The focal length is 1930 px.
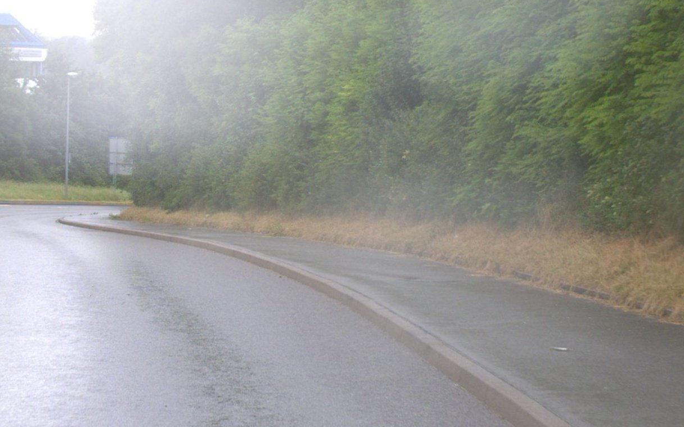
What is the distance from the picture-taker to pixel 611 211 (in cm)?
2234

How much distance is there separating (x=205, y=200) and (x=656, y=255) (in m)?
38.6

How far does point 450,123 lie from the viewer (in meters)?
30.1

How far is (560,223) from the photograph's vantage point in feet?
82.4

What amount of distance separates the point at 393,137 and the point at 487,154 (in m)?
7.19

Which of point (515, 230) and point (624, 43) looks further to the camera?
point (515, 230)

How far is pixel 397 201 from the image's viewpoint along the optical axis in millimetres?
35529

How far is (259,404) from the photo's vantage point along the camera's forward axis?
1175 cm

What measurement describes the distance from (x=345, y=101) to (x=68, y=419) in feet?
100

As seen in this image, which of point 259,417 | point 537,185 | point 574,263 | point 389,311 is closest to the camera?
point 259,417

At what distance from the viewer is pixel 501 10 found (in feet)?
93.0

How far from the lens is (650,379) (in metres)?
12.0

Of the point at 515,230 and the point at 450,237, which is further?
the point at 450,237

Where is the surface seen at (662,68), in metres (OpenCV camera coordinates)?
(3.51, -1.58, 21.24)

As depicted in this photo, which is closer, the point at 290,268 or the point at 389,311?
the point at 389,311

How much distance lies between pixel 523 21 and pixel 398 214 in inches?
286

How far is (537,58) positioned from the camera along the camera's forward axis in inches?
1016

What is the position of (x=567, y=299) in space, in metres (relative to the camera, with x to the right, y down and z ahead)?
(2.25, 0.85, 19.41)

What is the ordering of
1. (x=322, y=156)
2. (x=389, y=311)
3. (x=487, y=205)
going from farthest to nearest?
(x=322, y=156) → (x=487, y=205) → (x=389, y=311)

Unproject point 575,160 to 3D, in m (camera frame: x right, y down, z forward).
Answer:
(2.97, -0.67, 24.69)

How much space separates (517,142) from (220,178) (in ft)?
94.2

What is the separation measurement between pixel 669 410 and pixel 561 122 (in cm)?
1500

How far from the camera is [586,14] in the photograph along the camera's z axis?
25988 millimetres
